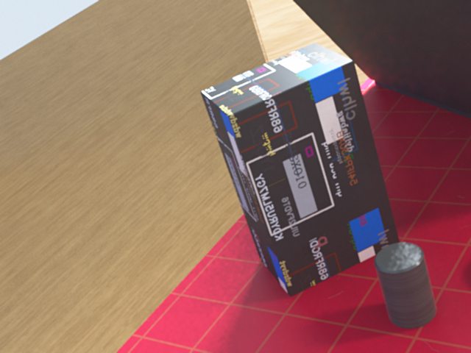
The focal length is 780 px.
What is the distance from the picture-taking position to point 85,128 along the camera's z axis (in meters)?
3.554

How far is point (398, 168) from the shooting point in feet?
2.424

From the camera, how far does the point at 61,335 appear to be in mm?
2179

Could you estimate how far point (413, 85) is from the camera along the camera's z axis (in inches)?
32.23

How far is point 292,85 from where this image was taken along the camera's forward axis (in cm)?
55.5

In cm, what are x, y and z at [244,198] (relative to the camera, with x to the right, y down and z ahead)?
(0.7, 1.7, 61.9)

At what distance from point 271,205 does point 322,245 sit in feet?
0.198

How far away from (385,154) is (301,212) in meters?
0.209

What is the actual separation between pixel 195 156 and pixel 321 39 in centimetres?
110.3

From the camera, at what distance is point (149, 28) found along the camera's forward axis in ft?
15.434

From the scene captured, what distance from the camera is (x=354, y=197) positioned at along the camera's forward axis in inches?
23.77

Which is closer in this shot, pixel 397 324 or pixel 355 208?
pixel 397 324

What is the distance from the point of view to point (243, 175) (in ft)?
1.907

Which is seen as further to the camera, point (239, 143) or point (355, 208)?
point (355, 208)

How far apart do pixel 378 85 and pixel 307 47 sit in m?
0.321

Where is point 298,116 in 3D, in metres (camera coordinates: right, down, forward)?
(0.046, -0.043, 0.562)

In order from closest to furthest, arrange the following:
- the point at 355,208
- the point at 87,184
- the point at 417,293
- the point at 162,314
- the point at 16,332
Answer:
the point at 417,293 < the point at 355,208 < the point at 162,314 < the point at 16,332 < the point at 87,184
